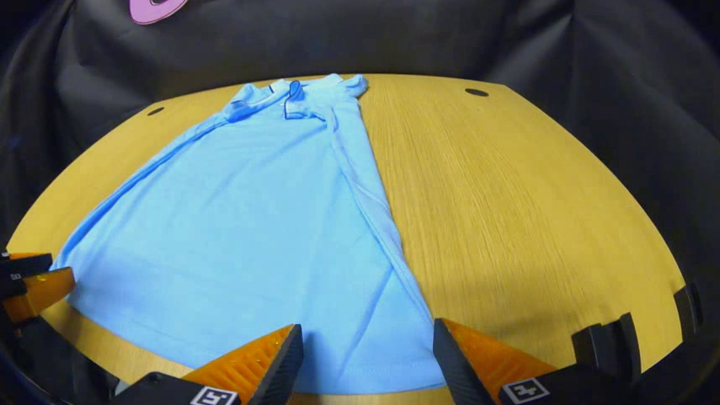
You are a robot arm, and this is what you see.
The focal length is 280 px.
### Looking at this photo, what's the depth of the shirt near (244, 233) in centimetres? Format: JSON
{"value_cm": 21.2}

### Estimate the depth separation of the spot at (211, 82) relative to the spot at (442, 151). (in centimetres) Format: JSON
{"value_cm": 31.2}

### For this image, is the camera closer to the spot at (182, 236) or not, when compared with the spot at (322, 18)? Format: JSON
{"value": true}

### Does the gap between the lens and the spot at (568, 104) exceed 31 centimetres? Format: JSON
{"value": true}

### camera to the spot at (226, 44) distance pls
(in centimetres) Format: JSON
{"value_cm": 53.7}

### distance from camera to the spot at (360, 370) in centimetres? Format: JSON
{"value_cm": 12.8}

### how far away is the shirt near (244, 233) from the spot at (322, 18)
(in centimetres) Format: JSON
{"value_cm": 62.5}

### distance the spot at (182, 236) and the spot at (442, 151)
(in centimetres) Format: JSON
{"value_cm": 30.0}

